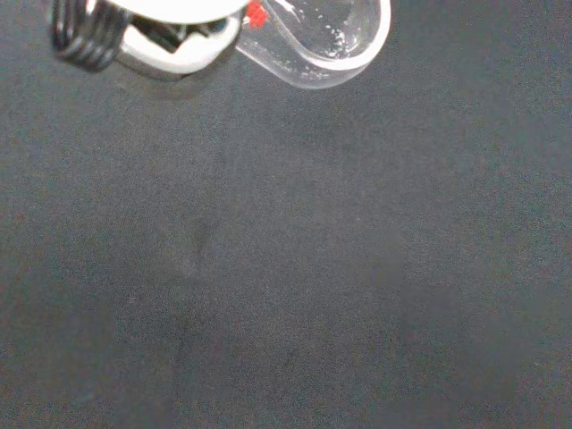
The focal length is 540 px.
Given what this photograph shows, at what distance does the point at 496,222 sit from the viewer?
0.897 ft

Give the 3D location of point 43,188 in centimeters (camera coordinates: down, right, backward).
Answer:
(-1.1, -9.5, -21.4)

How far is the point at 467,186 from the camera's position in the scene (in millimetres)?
277

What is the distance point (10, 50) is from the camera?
0.761 feet

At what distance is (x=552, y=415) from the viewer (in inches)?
9.60

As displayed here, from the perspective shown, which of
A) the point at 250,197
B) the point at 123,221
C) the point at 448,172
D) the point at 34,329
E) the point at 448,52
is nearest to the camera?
the point at 34,329

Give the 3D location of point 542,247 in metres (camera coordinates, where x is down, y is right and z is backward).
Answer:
(0.016, 0.128, -0.277)

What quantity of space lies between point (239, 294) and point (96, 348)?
56 millimetres

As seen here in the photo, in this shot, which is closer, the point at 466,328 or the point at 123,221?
the point at 123,221

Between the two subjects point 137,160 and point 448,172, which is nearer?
point 137,160

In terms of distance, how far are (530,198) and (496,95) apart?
0.063m

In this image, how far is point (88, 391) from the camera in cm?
19.2

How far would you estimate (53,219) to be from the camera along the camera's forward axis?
210 mm

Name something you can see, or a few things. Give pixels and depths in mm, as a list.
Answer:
- black cloth (286, 269): 230 mm

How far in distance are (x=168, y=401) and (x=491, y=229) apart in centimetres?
17.1

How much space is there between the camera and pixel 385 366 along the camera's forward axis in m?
0.228

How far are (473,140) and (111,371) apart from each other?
20.8 centimetres

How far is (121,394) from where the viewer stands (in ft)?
0.640
